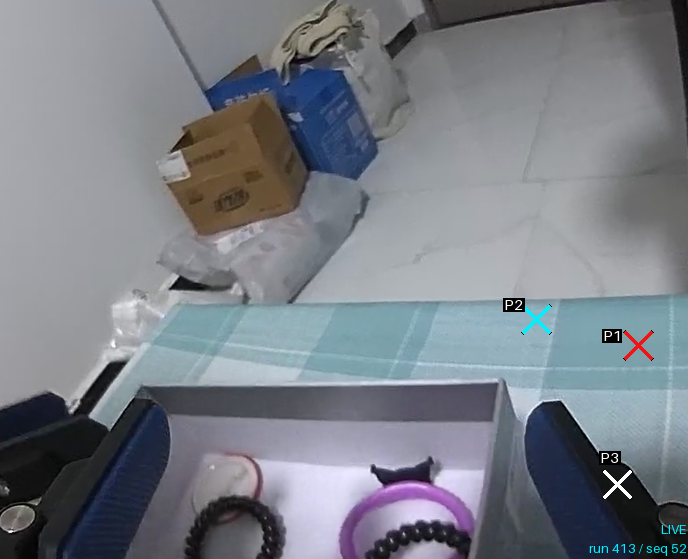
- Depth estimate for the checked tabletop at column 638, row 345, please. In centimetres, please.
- Looks like 22.3 cm.
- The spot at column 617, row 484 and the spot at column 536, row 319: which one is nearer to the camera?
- The spot at column 617, row 484.
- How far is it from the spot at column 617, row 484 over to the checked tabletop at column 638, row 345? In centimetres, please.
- ~17.1 cm
